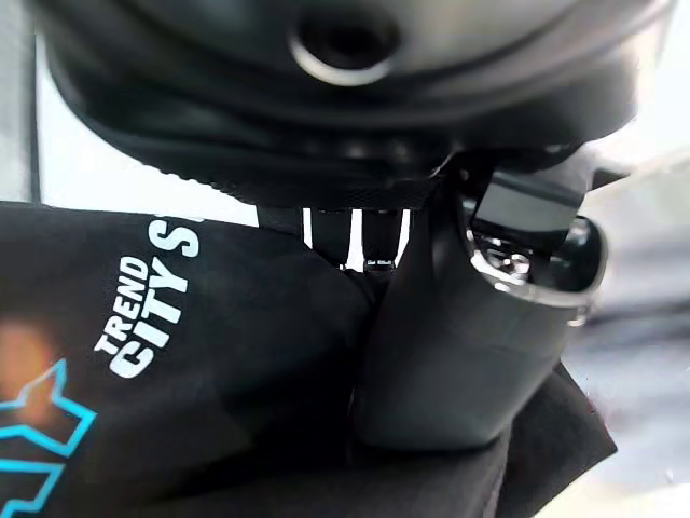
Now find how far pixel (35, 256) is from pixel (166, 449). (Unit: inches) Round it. 4 in
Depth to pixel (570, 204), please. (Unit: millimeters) 63 mm
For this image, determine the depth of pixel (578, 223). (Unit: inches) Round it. 3 in
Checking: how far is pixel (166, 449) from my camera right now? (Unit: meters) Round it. 0.09 m
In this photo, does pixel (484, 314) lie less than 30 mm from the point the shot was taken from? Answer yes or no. No
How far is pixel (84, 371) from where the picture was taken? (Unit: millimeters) 110 mm
